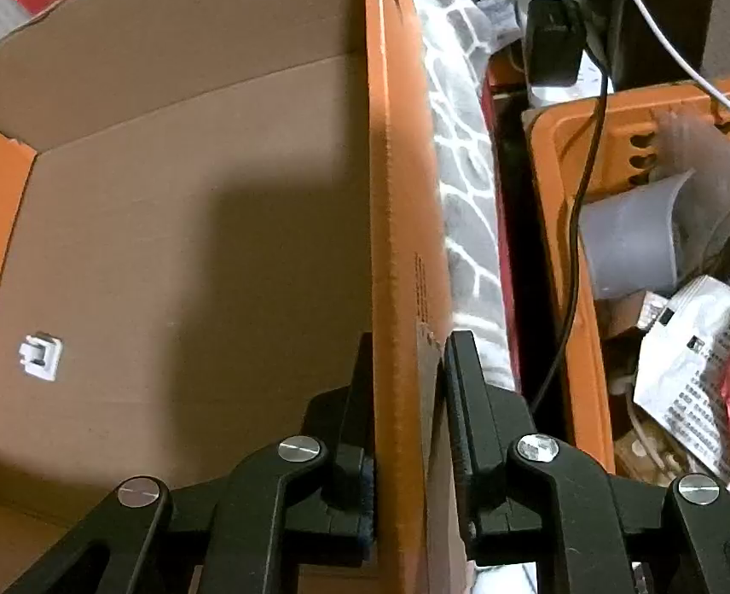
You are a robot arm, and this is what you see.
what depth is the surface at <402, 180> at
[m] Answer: 0.117
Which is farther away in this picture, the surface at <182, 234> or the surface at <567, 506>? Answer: surface at <182, 234>
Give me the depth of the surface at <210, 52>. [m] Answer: 0.243
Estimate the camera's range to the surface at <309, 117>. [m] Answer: 0.238
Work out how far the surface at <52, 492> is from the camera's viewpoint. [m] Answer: 0.222
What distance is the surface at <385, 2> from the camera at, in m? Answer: 0.131
